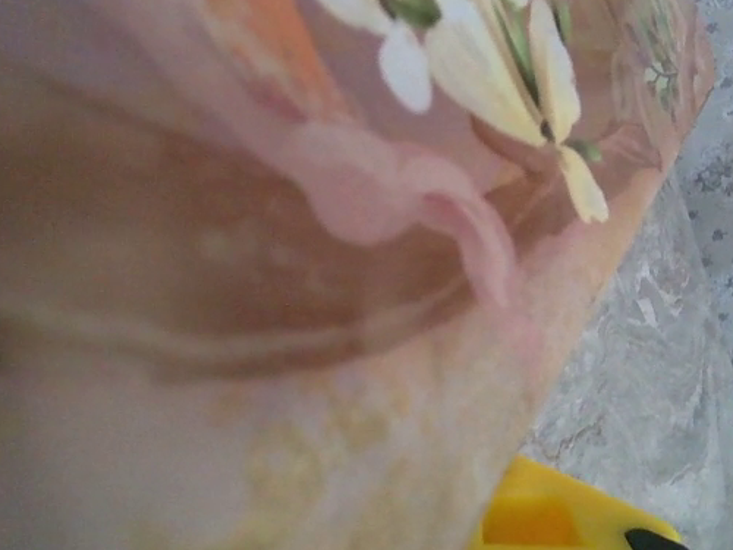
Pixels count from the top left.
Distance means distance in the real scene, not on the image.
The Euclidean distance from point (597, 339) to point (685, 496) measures 143 mm.
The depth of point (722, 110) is 545 mm.
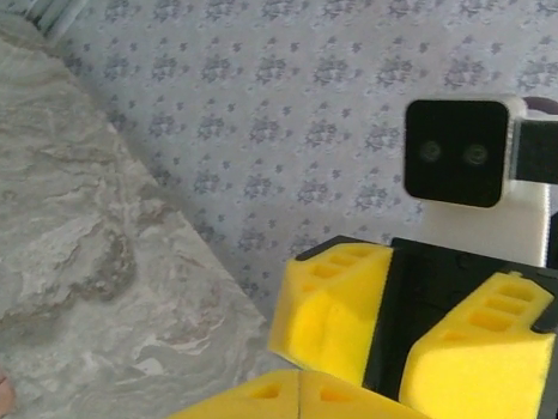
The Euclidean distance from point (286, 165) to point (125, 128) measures 284 mm.
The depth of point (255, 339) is 663 mm.
